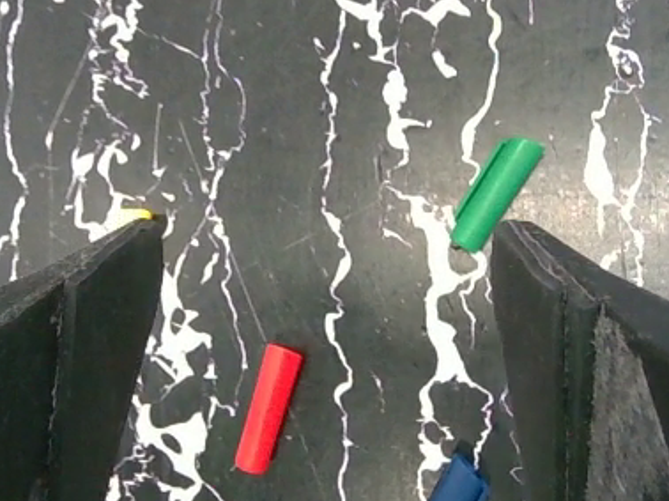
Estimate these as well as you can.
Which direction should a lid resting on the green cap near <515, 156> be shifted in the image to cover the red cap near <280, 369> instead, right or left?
Left
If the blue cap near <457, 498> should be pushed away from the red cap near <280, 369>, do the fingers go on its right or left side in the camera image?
Left
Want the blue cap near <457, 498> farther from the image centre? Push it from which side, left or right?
Left
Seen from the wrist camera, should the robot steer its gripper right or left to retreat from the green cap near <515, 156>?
Left
